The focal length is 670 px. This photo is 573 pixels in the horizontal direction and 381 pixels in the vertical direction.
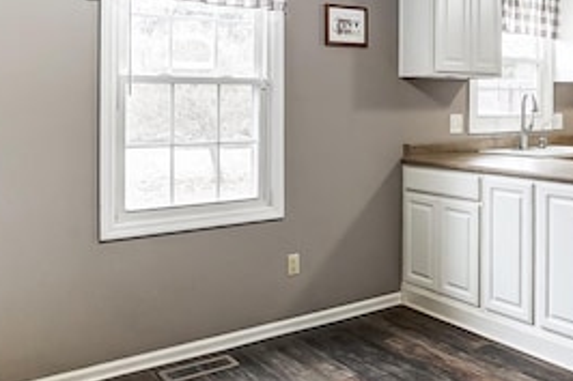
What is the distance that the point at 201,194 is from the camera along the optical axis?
3647 millimetres

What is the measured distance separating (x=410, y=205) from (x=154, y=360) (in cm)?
169

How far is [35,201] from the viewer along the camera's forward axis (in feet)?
10.5

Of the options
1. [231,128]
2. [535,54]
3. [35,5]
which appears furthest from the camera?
[535,54]

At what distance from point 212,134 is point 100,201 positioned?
65cm

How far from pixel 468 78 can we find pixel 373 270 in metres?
1.34

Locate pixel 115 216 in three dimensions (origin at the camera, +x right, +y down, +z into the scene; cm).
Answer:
(-78, 11, 339)

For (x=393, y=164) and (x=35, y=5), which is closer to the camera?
(x=35, y=5)

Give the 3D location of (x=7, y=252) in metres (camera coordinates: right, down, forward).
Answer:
(-1.16, 0.25, 3.18)

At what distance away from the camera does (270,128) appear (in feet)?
12.3

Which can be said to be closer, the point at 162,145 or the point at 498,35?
the point at 162,145

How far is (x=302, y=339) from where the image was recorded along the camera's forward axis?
3.76 metres

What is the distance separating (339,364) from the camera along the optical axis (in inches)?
133

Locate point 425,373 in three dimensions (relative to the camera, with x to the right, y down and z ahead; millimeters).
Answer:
(666, 861, 3188)

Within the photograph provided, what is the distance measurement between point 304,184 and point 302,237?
30 cm

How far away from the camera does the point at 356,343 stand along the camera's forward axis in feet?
11.9

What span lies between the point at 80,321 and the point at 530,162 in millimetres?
2414

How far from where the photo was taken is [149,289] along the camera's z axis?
3503mm

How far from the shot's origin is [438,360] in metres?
3.33

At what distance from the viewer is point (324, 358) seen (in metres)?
3.46

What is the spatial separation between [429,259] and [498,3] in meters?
1.73

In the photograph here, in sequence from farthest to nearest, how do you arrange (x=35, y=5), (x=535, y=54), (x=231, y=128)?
(x=535, y=54)
(x=231, y=128)
(x=35, y=5)
